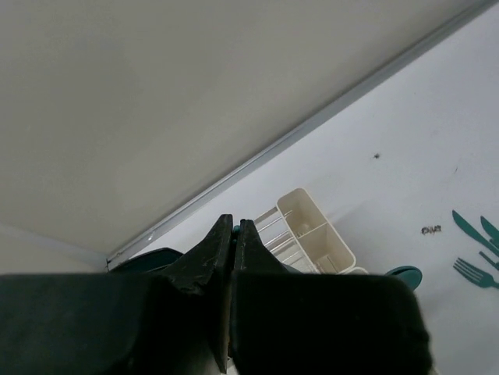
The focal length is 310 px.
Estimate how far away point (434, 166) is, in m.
0.527
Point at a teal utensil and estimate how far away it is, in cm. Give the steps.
Location: (411, 275)
Edges: (396, 267), (420, 282)
Apparent span = sqrt((420 - 396)^2 + (282 - 267)^2) = 28 px
Actual span: about 2.5 cm
Distance from the camera = focal length * actual span / apparent span = 310 * 2.5 / 28 = 27.7 cm
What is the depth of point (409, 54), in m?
0.679
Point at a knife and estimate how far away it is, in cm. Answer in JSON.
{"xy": [463, 224], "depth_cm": 46.4}
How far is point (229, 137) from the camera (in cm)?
66.8
